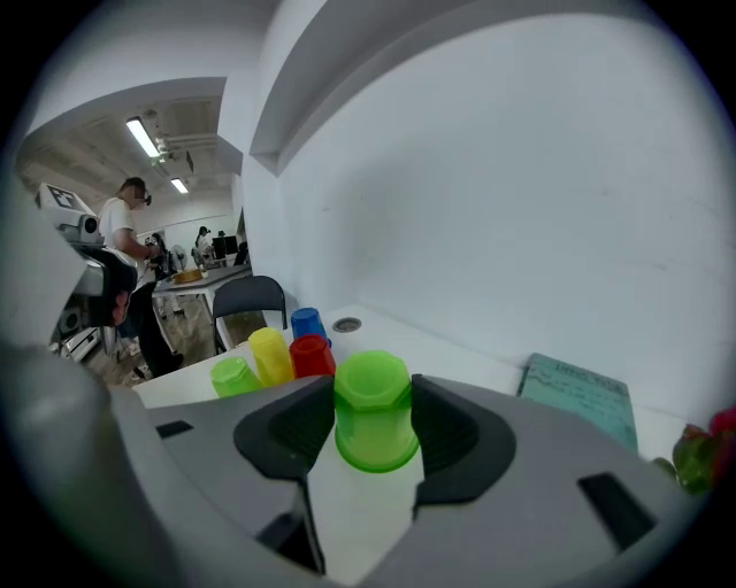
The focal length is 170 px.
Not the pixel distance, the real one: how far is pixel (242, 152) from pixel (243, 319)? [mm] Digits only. 1784
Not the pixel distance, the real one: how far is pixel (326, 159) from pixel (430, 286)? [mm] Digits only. 490
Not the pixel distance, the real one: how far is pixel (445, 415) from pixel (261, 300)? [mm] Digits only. 990
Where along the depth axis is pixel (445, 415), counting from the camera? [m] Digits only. 0.064
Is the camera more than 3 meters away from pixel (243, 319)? no
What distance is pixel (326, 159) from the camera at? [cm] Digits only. 44.8
